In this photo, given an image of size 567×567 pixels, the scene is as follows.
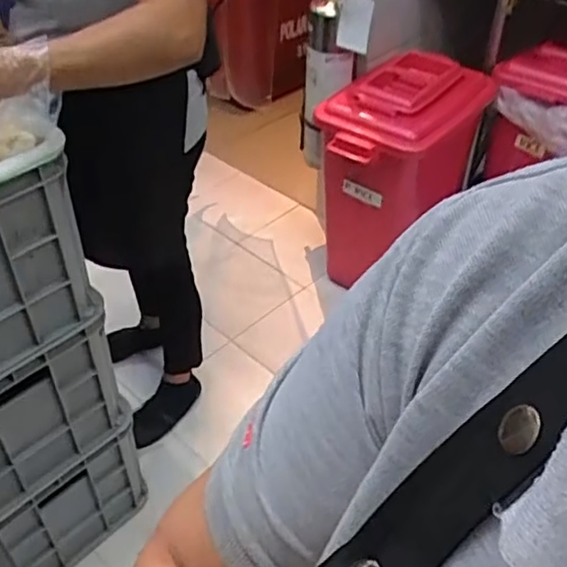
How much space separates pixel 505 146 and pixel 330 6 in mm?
594

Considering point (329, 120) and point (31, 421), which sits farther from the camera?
point (329, 120)

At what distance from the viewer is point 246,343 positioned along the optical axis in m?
1.827

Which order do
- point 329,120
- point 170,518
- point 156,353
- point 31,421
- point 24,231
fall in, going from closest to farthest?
point 170,518 < point 24,231 < point 31,421 < point 329,120 < point 156,353

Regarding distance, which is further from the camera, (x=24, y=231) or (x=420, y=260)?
(x=24, y=231)

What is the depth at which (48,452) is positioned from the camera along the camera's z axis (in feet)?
3.700

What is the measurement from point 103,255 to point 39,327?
0.826 feet

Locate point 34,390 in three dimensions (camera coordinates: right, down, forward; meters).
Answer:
(-0.399, 0.172, 1.021)

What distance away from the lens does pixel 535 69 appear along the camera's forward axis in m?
1.660

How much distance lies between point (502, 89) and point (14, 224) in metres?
1.327

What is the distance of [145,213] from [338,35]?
2.396ft

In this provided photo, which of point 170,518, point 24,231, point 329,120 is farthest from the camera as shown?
point 329,120

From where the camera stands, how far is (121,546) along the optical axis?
1393 mm

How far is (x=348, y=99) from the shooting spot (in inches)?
62.69

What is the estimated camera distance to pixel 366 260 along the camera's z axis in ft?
6.486

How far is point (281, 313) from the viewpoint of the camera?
1.918 metres

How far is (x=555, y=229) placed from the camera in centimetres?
20.1

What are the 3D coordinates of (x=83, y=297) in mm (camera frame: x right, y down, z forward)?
(-315, 23, 1002)

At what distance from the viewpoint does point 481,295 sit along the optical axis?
20.7cm

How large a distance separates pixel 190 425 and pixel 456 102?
1.066m

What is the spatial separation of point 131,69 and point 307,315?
1.199 m

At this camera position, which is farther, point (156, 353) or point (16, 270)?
point (156, 353)

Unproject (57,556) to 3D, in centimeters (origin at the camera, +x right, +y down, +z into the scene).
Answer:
(-46.1, 55.8, 130.0)
